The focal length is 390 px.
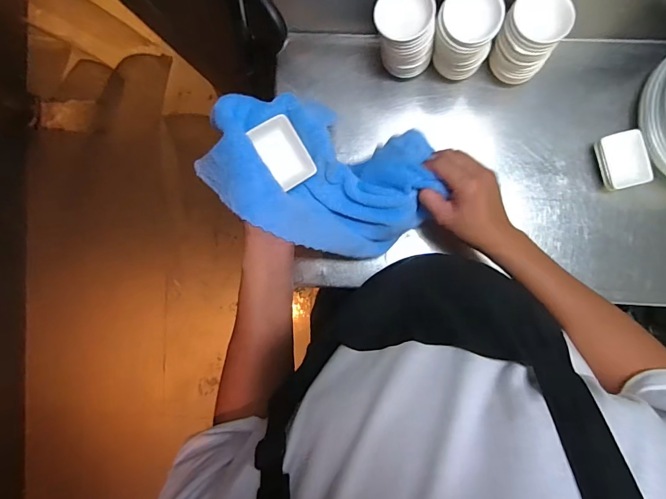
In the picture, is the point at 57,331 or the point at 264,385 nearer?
the point at 264,385

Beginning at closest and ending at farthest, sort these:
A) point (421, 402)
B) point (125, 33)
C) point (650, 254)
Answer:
point (421, 402) → point (650, 254) → point (125, 33)

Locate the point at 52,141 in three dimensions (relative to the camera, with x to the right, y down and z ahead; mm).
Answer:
(-1026, -398, 1486)

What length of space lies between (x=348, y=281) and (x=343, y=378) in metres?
0.327

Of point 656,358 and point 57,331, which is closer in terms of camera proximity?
point 656,358

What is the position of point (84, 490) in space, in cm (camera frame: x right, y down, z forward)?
(-95.5, 92.9, 155.5)

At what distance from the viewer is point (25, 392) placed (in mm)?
1511

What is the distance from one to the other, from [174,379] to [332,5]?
1443 mm

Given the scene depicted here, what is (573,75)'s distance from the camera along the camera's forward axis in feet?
1.832

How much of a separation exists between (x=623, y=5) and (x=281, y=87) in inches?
20.71

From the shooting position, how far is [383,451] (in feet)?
0.791

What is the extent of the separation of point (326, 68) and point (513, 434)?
56.4cm

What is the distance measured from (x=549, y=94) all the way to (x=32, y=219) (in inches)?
64.21

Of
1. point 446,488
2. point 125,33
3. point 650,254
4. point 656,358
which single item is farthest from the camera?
point 125,33

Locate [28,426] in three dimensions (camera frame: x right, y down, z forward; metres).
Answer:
(-1.113, 0.650, 1.493)

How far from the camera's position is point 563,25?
46.2cm

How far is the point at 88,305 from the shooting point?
4.881ft

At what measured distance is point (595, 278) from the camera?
1.865 ft

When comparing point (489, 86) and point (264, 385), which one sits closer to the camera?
point (264, 385)

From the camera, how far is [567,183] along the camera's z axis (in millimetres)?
579

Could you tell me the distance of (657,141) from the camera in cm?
52.4

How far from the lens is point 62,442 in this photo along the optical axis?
1506 millimetres

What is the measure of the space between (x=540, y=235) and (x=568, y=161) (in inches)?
4.76
